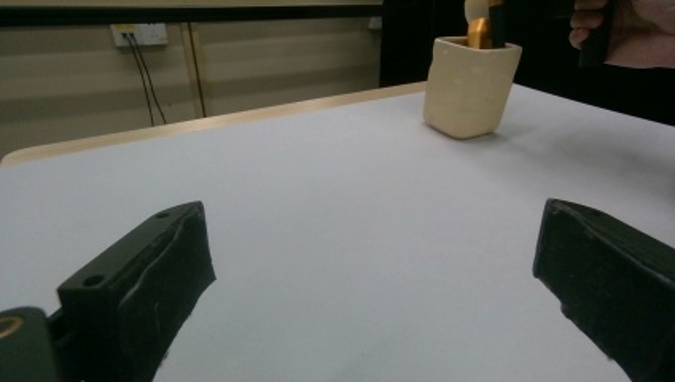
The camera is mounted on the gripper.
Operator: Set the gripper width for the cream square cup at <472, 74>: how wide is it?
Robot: about 9 centimeters
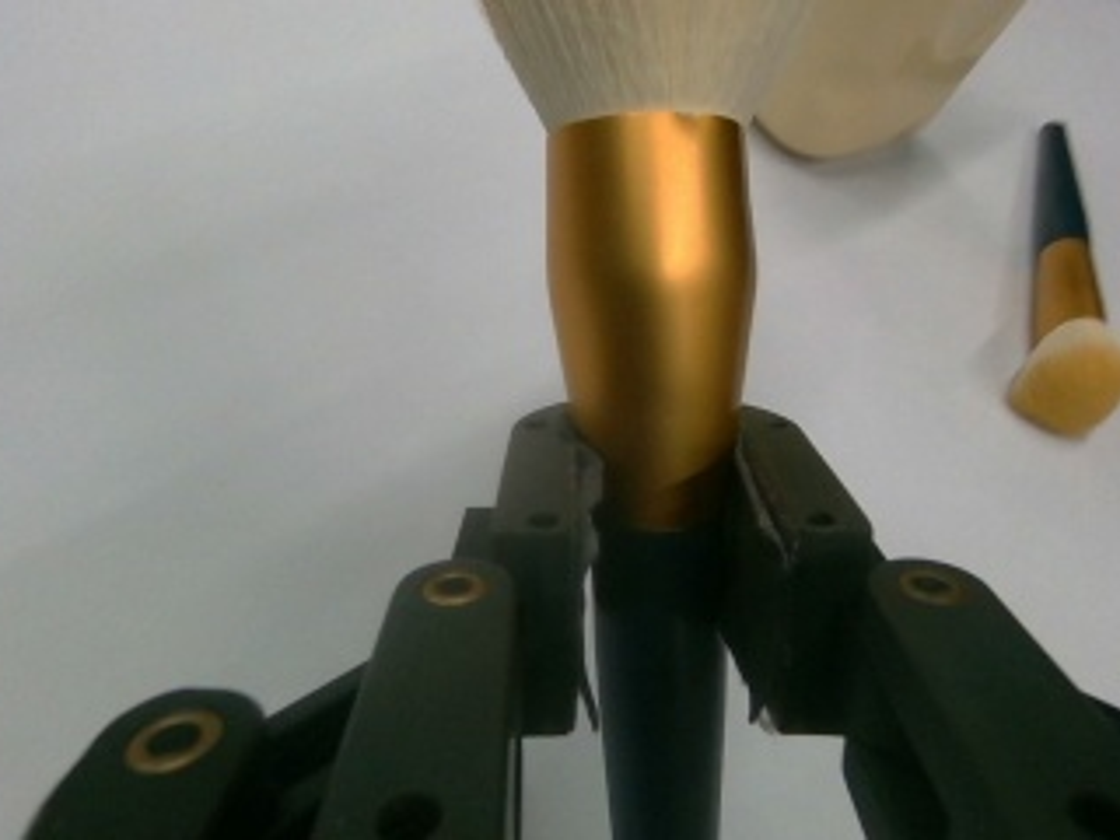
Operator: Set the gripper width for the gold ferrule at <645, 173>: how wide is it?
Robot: about 2 centimeters
